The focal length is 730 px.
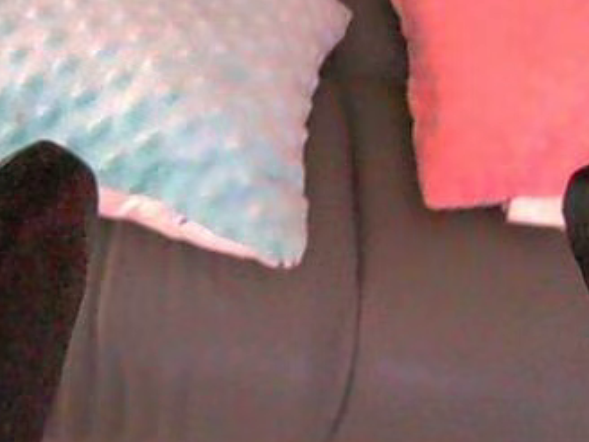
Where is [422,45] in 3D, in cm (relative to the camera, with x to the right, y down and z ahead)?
(9.2, -12.7, 51.4)

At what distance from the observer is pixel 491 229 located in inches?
17.73

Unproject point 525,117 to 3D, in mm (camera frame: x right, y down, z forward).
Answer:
(138, -62, 433)

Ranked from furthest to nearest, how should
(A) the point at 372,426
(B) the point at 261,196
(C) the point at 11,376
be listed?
(A) the point at 372,426
(B) the point at 261,196
(C) the point at 11,376

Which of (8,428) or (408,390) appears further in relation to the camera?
(408,390)

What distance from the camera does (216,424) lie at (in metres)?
0.44

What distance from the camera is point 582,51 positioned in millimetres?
463

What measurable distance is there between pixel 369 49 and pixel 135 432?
329 millimetres

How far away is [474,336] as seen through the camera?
431mm

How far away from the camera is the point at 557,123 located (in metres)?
0.43

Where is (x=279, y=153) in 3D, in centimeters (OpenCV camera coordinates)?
(-0.8, -3.6, 37.6)

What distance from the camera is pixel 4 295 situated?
0.07 m

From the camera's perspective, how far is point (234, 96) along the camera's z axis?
380mm

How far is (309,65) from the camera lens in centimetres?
44.1

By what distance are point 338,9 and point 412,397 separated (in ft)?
0.84

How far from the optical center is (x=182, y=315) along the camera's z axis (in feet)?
1.37

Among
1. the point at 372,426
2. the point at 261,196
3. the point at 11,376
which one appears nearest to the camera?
the point at 11,376

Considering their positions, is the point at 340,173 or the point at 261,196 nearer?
the point at 261,196

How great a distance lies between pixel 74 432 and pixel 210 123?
0.686ft

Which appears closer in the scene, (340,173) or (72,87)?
(72,87)

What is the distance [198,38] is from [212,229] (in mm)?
115

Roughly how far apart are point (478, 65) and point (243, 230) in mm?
211

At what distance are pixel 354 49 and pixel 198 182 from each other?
0.27m
